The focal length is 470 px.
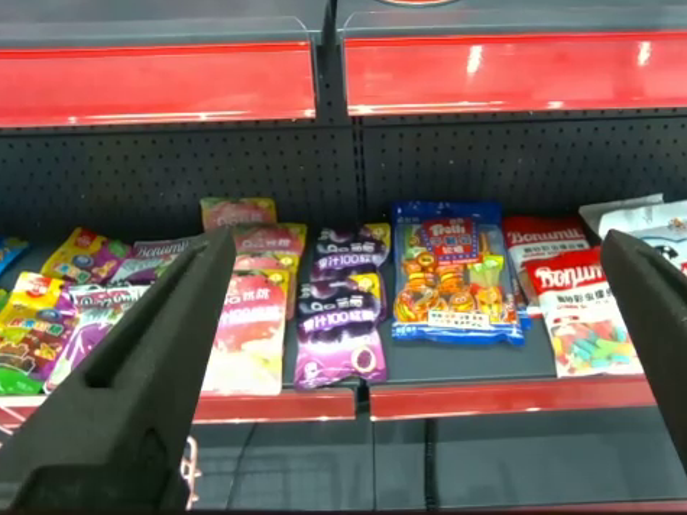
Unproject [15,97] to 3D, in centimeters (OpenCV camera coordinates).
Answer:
(-17.9, -8.8, 27.5)

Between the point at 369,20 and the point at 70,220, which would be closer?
the point at 369,20

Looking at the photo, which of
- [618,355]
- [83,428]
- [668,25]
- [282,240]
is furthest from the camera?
[282,240]

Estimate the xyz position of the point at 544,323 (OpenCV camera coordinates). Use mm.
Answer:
(261, 86, 577)

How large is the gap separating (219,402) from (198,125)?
1.155ft

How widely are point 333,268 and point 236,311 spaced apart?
0.14 m

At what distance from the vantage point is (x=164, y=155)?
2.174ft

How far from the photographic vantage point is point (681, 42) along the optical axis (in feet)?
0.75

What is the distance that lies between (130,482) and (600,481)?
0.98m

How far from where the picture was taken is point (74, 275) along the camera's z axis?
70.7cm

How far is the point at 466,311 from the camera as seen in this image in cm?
56.9

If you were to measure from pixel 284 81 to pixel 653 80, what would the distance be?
19.9cm

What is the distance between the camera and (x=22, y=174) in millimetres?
695

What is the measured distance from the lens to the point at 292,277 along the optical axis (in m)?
0.64

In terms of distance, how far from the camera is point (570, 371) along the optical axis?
1.746 feet

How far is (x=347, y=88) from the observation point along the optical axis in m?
0.25

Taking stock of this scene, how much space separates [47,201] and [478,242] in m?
0.63

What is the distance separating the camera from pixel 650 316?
0.317ft

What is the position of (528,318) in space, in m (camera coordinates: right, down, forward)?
(0.242, 0.081, 0.583)

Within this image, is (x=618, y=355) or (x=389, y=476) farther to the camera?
(x=389, y=476)

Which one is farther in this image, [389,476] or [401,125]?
[389,476]

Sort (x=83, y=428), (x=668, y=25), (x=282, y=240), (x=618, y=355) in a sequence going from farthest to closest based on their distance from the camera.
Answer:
(x=282, y=240) → (x=618, y=355) → (x=668, y=25) → (x=83, y=428)

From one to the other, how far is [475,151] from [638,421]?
2.173ft
